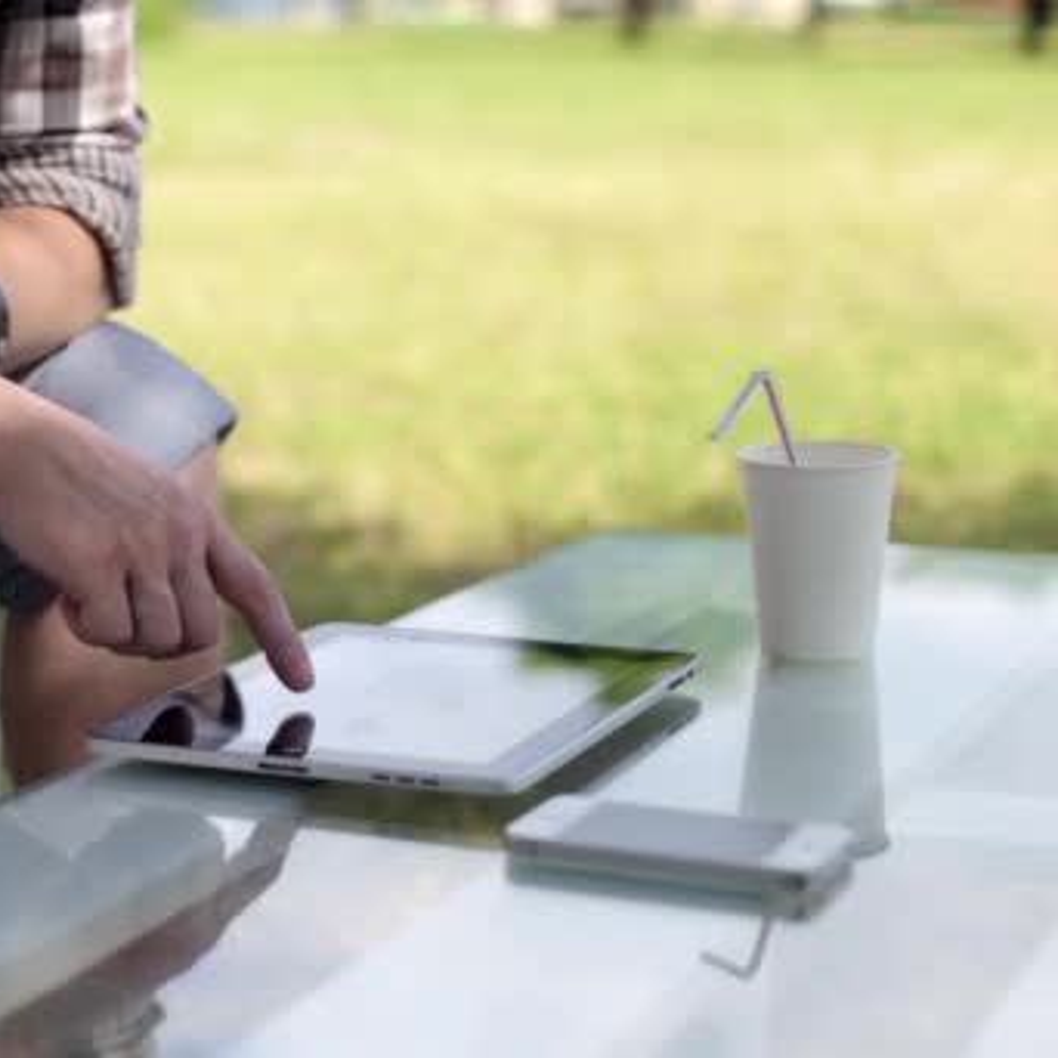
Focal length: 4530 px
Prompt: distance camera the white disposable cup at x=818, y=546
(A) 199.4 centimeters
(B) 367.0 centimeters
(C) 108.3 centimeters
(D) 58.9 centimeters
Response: A

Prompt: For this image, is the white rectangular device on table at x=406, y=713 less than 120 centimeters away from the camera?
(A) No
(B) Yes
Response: A

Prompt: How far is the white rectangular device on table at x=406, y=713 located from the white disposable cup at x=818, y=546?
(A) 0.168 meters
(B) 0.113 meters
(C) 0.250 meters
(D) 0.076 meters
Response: C

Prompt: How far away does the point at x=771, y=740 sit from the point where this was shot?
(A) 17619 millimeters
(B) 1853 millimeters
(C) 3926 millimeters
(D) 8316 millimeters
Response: B

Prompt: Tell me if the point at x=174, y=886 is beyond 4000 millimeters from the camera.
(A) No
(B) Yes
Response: A

